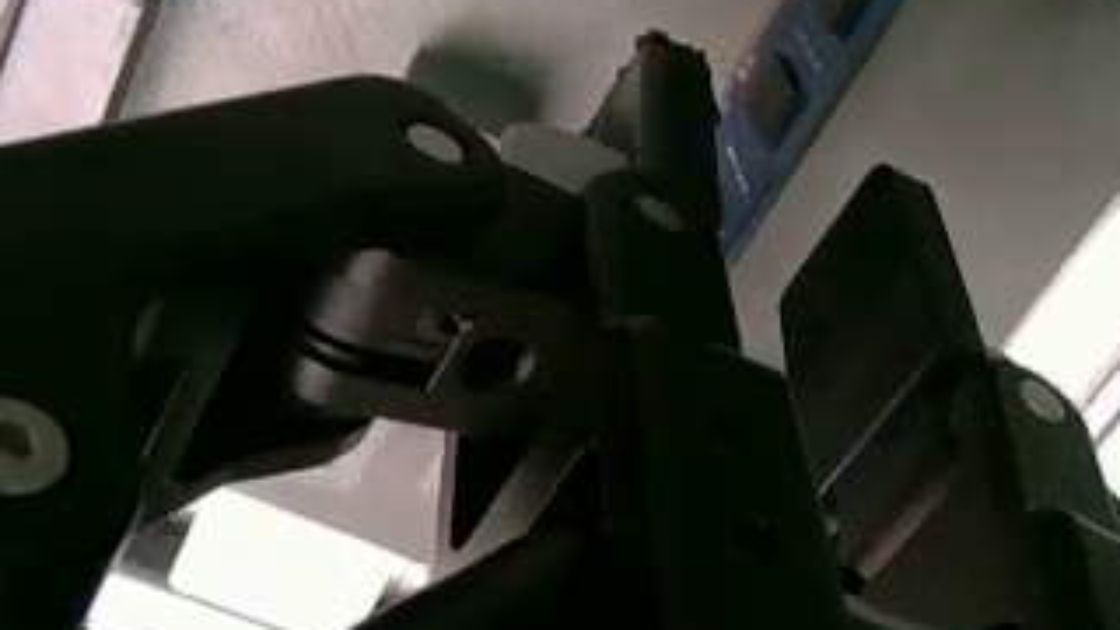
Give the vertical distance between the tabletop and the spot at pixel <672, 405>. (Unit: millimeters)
87mm.
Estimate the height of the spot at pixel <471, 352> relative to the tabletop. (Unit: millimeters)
72mm.
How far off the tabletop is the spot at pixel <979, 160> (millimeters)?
0mm.
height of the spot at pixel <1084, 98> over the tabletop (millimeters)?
0mm.
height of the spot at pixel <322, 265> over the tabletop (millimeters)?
73mm.
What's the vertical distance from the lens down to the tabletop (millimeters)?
165mm.
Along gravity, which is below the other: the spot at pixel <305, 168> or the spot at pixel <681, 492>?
The spot at pixel <305, 168>.
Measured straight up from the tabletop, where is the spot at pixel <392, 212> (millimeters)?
69mm.
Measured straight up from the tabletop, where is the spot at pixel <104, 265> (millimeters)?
87mm.
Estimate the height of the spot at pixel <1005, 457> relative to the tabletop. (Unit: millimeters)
75mm.
